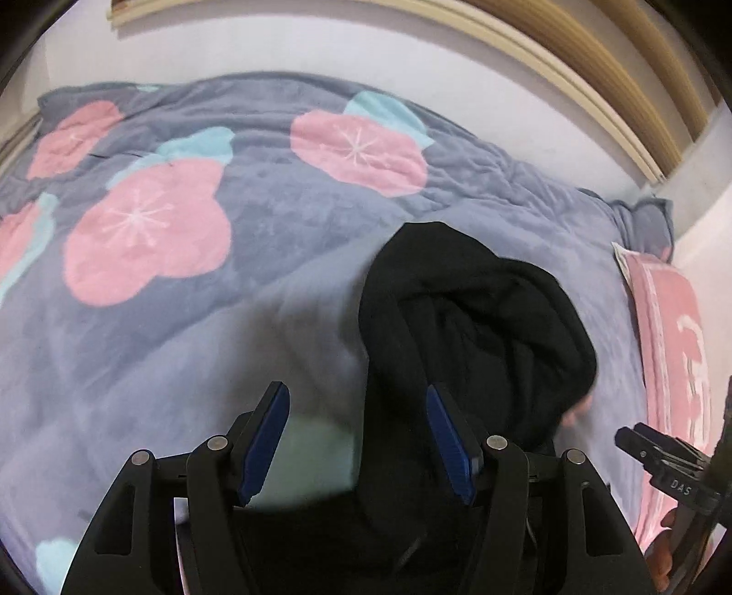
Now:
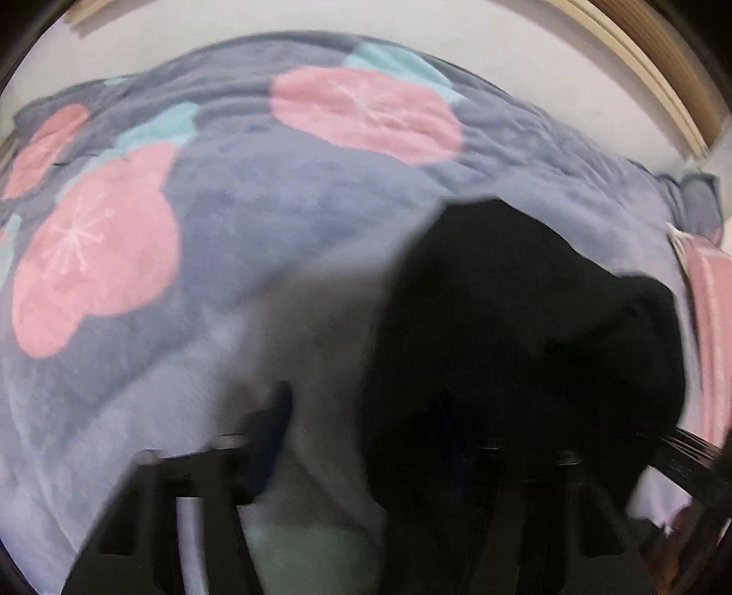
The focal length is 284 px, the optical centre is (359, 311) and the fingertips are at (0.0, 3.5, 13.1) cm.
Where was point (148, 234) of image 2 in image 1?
[207, 226]
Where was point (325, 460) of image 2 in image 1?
[326, 372]
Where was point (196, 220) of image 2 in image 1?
[245, 222]
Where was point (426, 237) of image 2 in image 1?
[388, 244]
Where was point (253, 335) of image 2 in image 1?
[284, 297]
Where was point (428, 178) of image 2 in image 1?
[399, 207]
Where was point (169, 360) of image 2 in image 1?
[223, 312]
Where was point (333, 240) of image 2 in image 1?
[335, 244]
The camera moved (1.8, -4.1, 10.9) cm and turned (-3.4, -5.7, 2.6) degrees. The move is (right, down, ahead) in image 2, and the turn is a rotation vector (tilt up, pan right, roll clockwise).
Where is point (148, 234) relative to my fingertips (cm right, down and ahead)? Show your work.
Same point in image 1: (207, 226)
Lens distortion: too large to triangulate
Depth ~ 16.5 cm
Right of the camera ~ -16.0 cm
Down from the camera ~ -5.8 cm
Offset = (right, down, depth) - fingertips = (-16.0, -5.8, 16.5) - (0.0, 3.5, 13.1) = (-16.0, -9.3, 3.4) cm
Between the fingers? no
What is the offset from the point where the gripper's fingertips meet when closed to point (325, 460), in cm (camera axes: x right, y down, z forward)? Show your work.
Same point in image 1: (326, 372)
Lens distortion: too large to triangulate
Depth ~ 13.9 cm
Right of the camera ~ -1.9 cm
Down from the camera ~ 8.1 cm
Offset = (right, down, depth) - fingertips = (-1.9, 8.1, 13.9) - (0.0, 3.5, 13.1) = (-1.9, 4.6, 0.8) cm
Between the fingers? no
